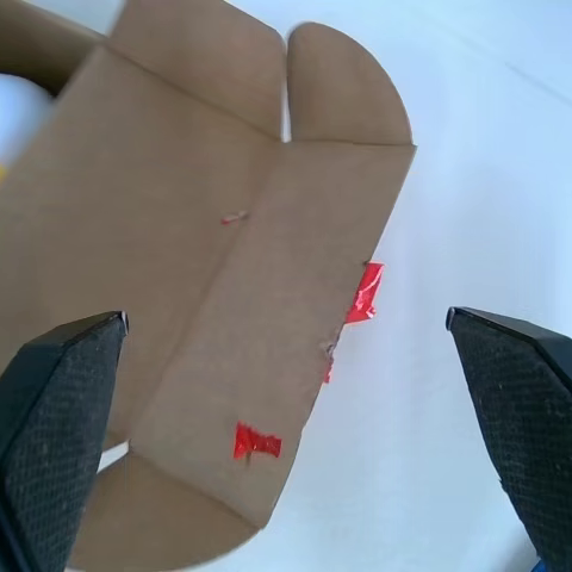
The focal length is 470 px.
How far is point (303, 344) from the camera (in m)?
0.179
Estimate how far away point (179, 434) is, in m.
0.175
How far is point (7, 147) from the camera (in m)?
0.190
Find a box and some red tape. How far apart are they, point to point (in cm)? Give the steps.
Box: at (222, 354), depth ≈ 18.9 cm
Red tape: at (248, 441), depth ≈ 16.5 cm
Difference in the image plane ≈ 2.9 cm
Depth difference = 18.9 - 16.5 = 2.4 cm
Straight-line distance = sqrt(difference in the image plane^2 + depth difference^2) = sqrt(2.9^2 + 2.4^2) = 3.8 cm
